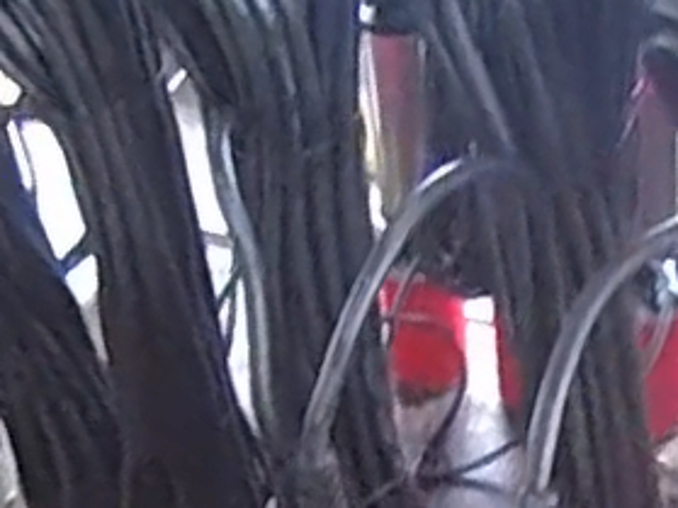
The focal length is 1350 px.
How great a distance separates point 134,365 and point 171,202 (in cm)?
9.2

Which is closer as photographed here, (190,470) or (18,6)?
(18,6)

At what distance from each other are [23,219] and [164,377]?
0.317 feet

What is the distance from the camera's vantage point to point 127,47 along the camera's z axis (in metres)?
0.531

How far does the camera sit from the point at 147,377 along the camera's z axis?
63.1 cm

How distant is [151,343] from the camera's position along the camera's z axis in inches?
24.40

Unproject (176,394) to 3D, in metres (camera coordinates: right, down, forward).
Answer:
(-0.074, 0.065, 0.630)

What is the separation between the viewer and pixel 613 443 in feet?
1.682

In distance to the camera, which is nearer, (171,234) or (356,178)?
(356,178)

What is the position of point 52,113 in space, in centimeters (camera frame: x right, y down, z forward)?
(-11.4, -5.6, 54.7)

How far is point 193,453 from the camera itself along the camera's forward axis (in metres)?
0.642

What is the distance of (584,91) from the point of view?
427 millimetres

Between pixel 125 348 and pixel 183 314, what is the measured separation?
39mm

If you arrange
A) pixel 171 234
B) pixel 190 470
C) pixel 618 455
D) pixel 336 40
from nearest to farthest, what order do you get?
1. pixel 336 40
2. pixel 618 455
3. pixel 171 234
4. pixel 190 470

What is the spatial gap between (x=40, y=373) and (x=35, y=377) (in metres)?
0.013

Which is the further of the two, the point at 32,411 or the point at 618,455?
the point at 32,411

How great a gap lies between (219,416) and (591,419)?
0.633ft

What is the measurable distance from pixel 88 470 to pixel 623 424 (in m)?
0.292

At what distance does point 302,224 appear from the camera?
500 millimetres

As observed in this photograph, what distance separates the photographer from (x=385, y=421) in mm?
558

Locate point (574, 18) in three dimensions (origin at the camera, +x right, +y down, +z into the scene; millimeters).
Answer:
(73, -73, 414)

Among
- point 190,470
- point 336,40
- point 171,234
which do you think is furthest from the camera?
point 190,470

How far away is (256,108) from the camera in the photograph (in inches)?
18.37
